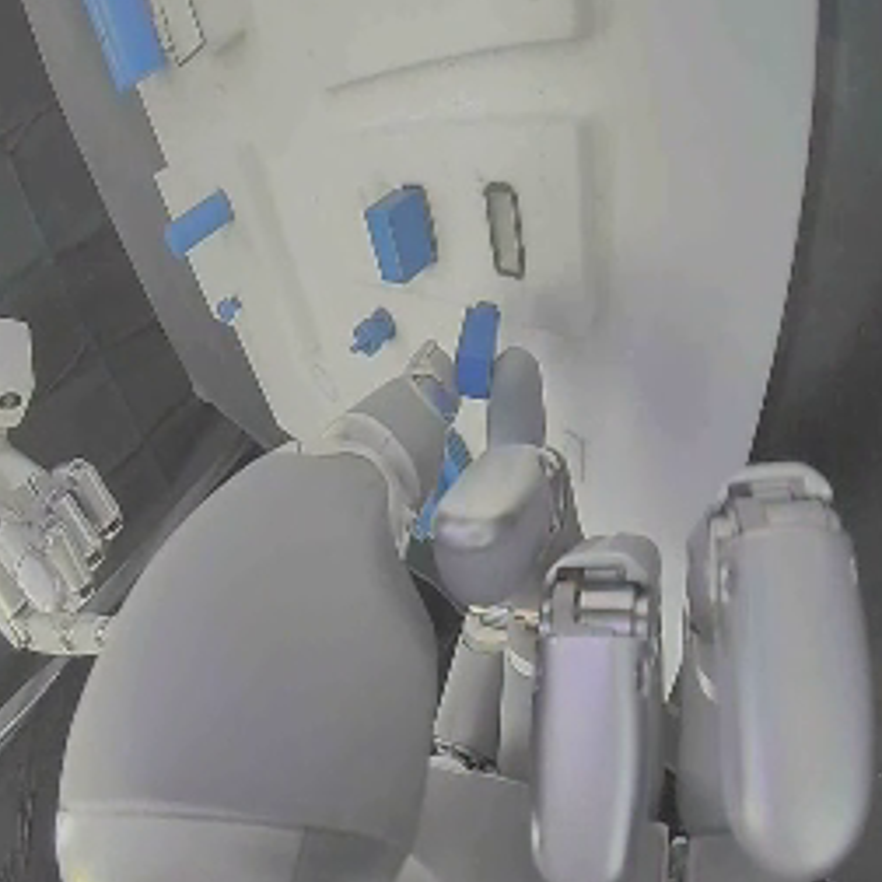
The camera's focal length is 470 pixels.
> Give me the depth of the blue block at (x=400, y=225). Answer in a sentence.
It's 14 cm away.
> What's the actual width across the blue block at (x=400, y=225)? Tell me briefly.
Just about 2 cm.
